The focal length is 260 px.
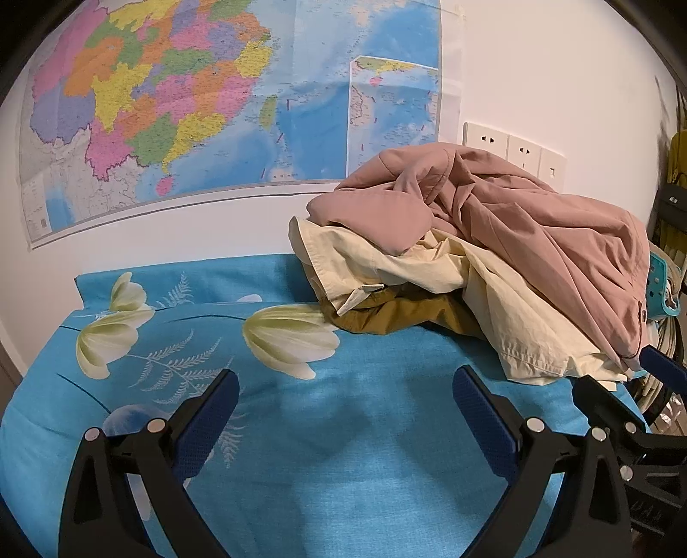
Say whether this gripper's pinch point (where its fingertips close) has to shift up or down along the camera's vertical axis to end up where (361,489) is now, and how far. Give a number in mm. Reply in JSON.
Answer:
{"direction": "down", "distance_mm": 115}

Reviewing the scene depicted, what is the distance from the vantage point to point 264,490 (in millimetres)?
158

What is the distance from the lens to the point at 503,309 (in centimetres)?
23.1

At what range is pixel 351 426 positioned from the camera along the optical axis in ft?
0.704

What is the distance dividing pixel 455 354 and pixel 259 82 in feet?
1.409

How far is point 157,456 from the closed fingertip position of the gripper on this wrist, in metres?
0.097

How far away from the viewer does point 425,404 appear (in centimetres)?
23.4

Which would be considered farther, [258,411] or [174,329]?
[174,329]

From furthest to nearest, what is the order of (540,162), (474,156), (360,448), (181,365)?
1. (540,162)
2. (474,156)
3. (181,365)
4. (360,448)

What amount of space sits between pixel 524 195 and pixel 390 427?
308 mm

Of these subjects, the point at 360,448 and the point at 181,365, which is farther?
the point at 181,365

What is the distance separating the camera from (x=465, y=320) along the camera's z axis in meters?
0.289

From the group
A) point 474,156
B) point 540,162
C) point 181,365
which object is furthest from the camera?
point 540,162

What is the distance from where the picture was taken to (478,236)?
0.269 metres

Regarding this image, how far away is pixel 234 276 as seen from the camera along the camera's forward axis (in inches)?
15.07

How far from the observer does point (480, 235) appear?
0.265 meters

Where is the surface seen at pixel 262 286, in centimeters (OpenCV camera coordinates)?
(-12.8, -1.3, 39.4)

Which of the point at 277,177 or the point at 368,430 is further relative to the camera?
the point at 277,177

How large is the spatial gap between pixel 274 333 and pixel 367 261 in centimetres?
14.5

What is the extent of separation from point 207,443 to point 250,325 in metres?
0.254

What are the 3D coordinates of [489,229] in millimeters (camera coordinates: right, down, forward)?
(155, -71, 249)

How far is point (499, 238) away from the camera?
9.51 inches

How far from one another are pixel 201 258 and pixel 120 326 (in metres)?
0.173

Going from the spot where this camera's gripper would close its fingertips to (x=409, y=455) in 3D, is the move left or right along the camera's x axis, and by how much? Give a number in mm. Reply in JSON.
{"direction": "right", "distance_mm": 54}

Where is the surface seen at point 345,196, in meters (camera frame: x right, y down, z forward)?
(0.000, -0.106, 0.273)

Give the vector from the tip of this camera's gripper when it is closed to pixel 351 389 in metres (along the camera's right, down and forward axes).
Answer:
(0.006, 0.058, 0.119)

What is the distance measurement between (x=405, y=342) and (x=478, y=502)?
19.8cm
